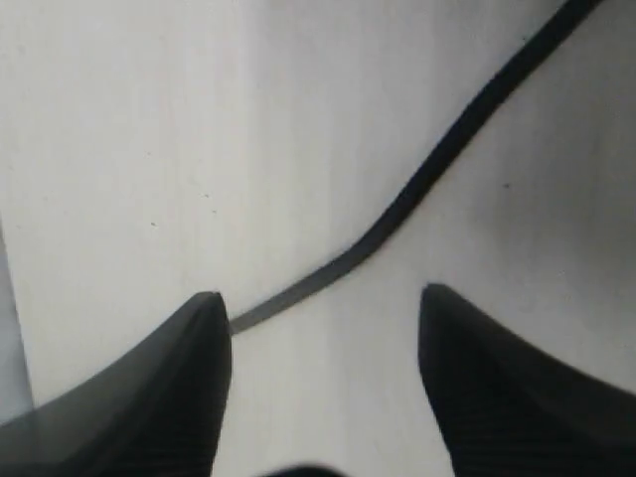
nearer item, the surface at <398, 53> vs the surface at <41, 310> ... the surface at <398, 53>
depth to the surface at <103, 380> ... 81 millimeters
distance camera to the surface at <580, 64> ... 139 millimeters
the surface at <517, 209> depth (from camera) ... 155 millimeters
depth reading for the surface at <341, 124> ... 175 millimeters
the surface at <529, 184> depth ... 152 millimeters
